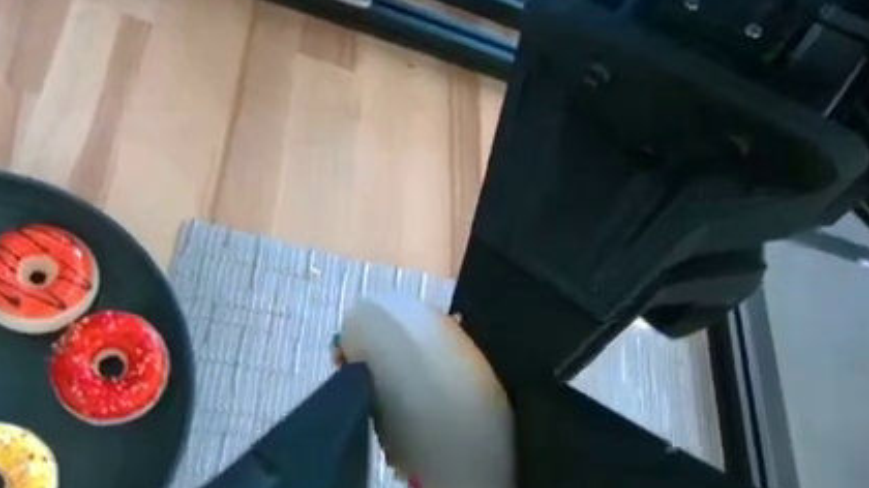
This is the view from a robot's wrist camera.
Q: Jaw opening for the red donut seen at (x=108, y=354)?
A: 1.9 inches
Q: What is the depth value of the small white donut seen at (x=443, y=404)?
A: 3.9 inches
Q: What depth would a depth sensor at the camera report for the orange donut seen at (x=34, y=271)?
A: 11.8 inches
